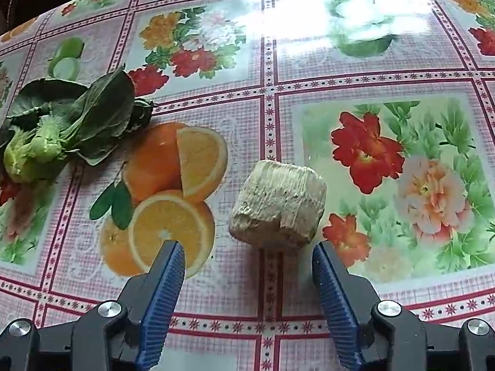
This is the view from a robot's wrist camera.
Question: When rendering a z-buffer whose values increase with distance from the camera, which has the larger value, the orange at [201, 149] or the pale beige chunk?
Answer: The orange.

Question: With equal real widths, which would appear wider in the image: the orange at [201, 149] or the pale beige chunk?
Answer: The pale beige chunk.

Question: From the viewpoint of someone looking back toward the camera, is the pale beige chunk right of the orange at [201, 149]?
Answer: No.

Question: Along the camera's left-right direction, which way would the pale beige chunk have to move to get closer to the orange at [201, 149]: left or right?
Answer: Left.

